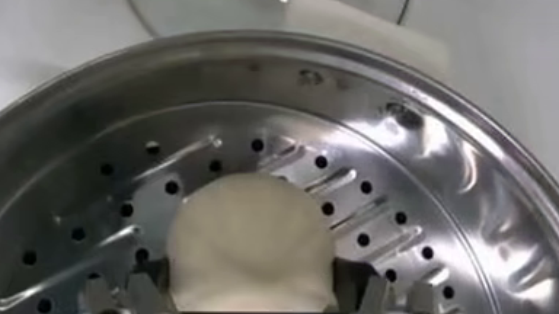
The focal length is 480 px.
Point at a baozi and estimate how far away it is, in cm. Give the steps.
Pixel: (245, 243)
Edge pixels: (168, 242), (334, 242)
Size in pixels = 334 - 168 = 166 px
Real size: about 7.8 cm
Distance from the camera = focal length * real size / size in pixels = 480 * 7.8 / 166 = 22.6 cm
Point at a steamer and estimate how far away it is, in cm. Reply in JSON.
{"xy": [514, 249], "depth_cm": 21.1}
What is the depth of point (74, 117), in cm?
18.8
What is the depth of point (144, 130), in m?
0.238
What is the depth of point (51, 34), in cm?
39.6
